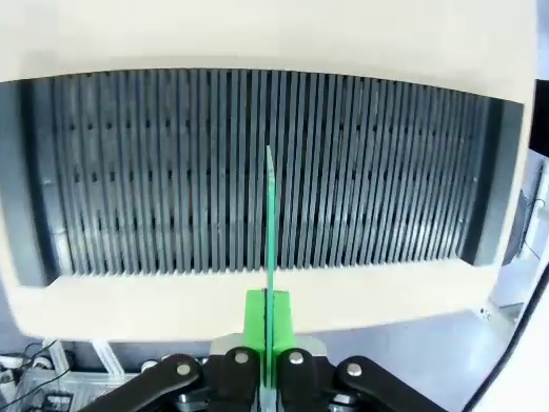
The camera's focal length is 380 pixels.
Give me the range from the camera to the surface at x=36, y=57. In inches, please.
roughly 10.1 in
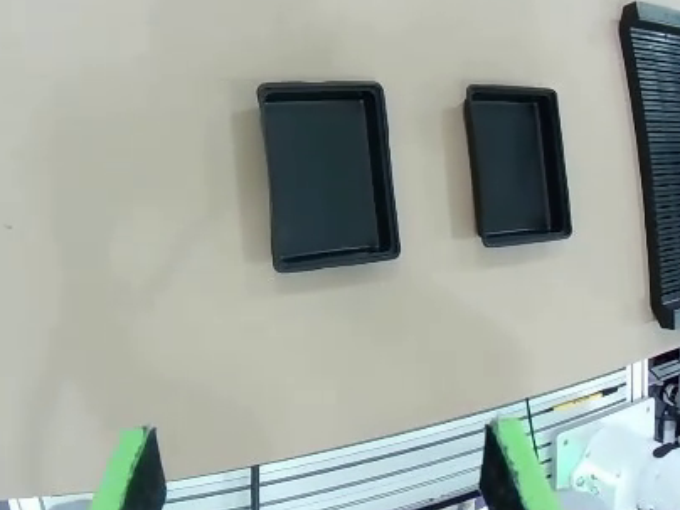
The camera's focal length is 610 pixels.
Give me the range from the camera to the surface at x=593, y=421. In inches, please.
roughly 37.6 in
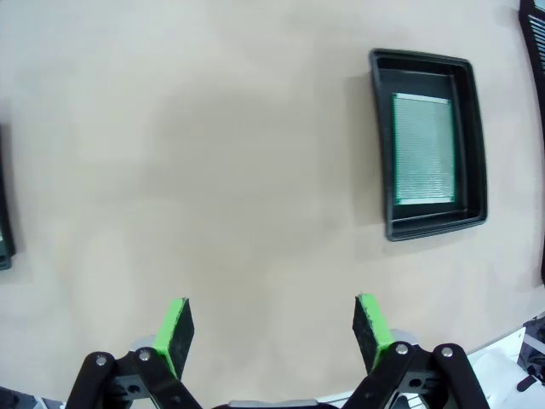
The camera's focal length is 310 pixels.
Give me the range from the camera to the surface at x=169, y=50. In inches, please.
roughly 10.7 in
